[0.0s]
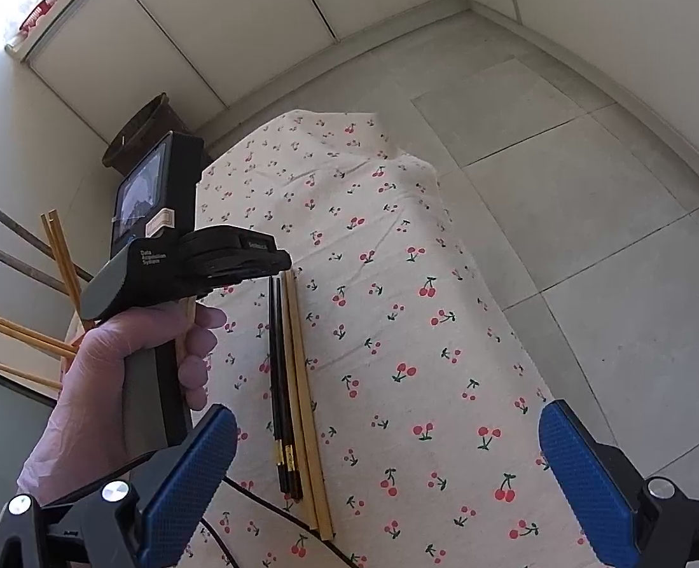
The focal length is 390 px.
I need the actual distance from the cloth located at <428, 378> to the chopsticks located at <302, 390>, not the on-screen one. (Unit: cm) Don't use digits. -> Ten centimetres
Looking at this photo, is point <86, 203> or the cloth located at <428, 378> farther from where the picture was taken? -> Point <86, 203>
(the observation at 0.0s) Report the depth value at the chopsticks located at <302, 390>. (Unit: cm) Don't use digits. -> Twenty-nine centimetres
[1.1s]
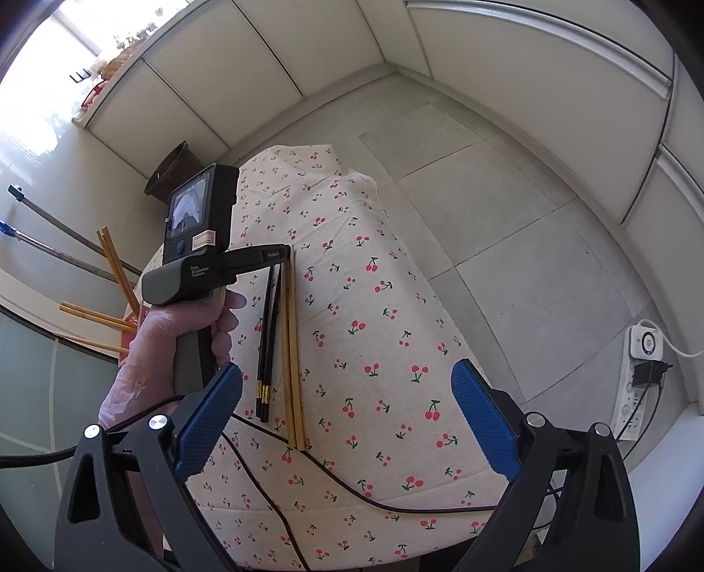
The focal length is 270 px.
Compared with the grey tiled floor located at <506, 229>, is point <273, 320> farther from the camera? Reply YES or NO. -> NO
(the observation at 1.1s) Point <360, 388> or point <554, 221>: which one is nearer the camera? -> Point <360, 388>
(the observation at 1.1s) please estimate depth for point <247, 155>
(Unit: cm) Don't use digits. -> One hundred ten centimetres
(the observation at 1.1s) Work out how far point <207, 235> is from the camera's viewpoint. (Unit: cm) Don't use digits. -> Eighteen centimetres
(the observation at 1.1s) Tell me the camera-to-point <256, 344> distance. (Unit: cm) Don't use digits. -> Thirty centimetres
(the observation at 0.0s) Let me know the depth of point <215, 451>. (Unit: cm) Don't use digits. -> Ten centimetres
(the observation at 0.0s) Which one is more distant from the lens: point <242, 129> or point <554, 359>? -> Point <242, 129>
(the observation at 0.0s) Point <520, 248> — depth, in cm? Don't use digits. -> Fifty-six centimetres
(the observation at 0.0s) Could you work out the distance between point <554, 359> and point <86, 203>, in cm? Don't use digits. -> One hundred nineteen centimetres
